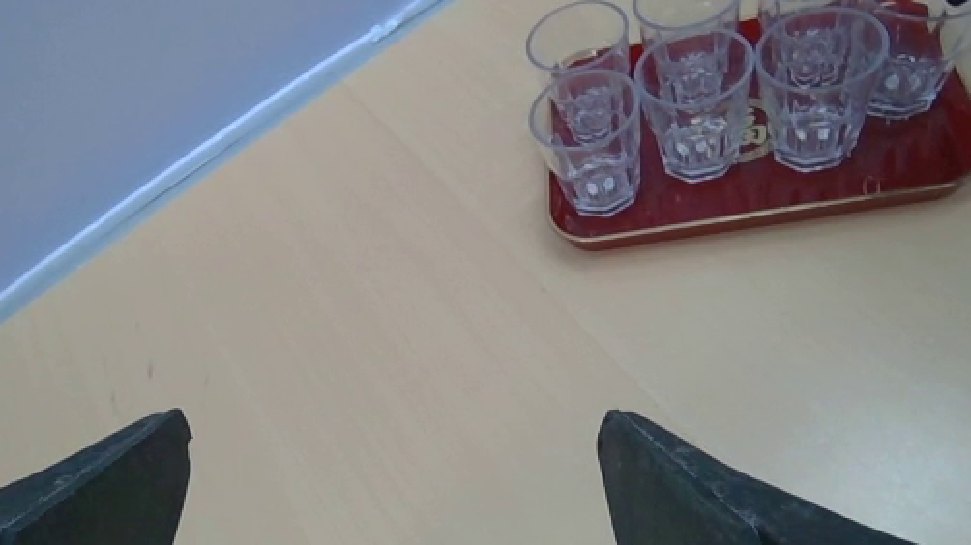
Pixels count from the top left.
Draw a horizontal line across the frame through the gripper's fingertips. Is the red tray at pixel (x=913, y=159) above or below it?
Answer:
Above
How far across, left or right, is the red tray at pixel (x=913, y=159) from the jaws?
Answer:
Right: 0.284 metres
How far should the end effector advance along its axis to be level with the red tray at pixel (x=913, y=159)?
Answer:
0.264 metres
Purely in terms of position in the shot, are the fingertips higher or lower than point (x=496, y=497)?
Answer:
Higher
